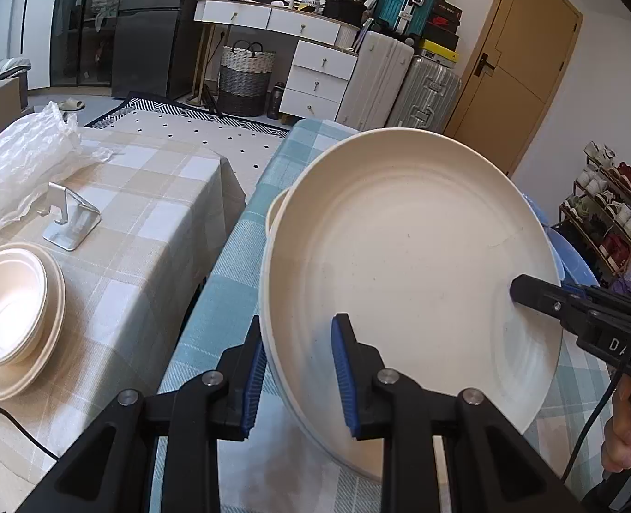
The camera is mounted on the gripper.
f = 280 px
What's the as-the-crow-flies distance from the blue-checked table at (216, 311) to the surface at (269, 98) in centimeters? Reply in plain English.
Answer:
The blue-checked table at (216, 311) and the surface at (269, 98) sit about 226.5 centimetres from each other.
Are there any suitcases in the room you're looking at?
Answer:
Yes, near the white drawers.
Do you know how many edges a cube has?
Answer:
Twelve edges.
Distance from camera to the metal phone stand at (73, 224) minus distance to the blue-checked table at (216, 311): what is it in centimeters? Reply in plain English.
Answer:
Subtracting the depth of the blue-checked table at (216, 311) from that of the metal phone stand at (73, 224) gives 10.8 centimetres.
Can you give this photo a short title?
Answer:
Gripping a Big Cream Plate
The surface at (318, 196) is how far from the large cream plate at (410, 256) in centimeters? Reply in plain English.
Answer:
The actual distance between the large cream plate at (410, 256) and the surface at (318, 196) is close to 7.3 centimetres.
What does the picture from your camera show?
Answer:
It shows black gripper jaws in front of a large round cream plate in a room with checked tablecloths, suitcases, a white desk and a shoe rack.
